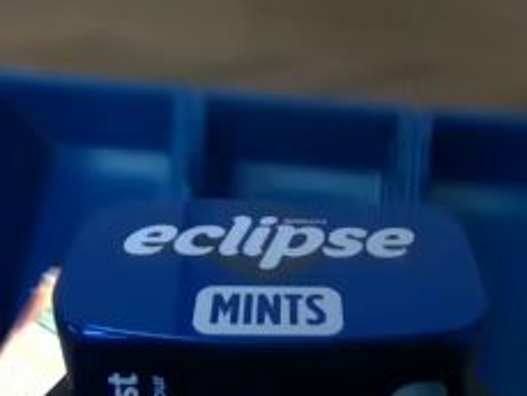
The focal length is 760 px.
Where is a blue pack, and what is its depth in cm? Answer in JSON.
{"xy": [270, 321], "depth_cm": 6.1}
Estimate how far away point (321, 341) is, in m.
0.06
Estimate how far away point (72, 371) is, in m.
0.06
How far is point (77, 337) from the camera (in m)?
0.06
